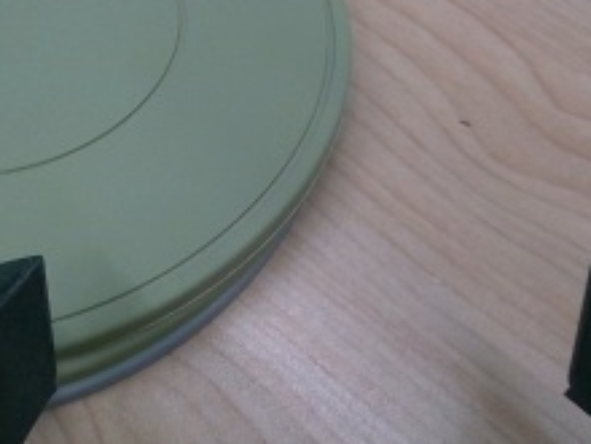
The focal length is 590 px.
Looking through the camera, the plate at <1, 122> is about 12.5 centimetres away.
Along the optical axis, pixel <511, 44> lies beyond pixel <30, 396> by 8.4 centimetres.
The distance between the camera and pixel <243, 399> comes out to 11.2 centimetres.
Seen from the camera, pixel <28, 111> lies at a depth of 12.6 centimetres.
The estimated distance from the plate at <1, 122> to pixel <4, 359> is 7.2 centimetres.
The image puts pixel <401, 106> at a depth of 14.9 centimetres.
